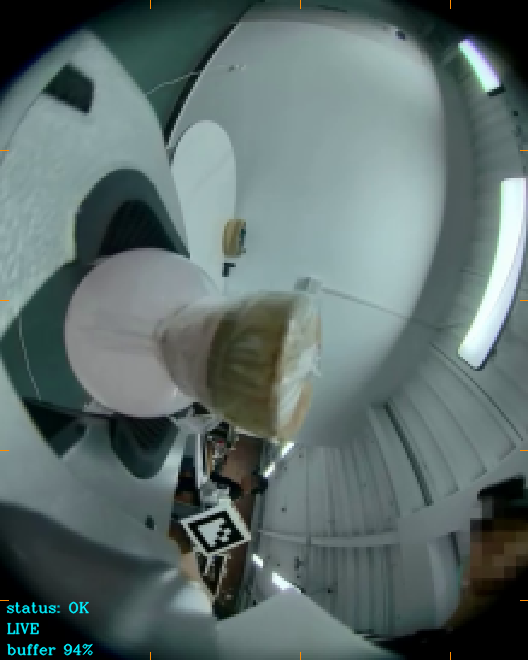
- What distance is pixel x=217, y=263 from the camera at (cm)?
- 80.9 centimetres
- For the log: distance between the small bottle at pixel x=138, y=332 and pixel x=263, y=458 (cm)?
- 560.0 centimetres
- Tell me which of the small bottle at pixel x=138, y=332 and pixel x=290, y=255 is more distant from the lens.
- pixel x=290, y=255
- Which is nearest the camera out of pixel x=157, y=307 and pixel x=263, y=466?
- pixel x=157, y=307
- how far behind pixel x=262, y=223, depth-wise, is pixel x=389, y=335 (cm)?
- 21.4 centimetres
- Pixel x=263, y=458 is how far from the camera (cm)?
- 402.2 centimetres
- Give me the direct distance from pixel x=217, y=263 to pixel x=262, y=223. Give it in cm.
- 37.5 centimetres
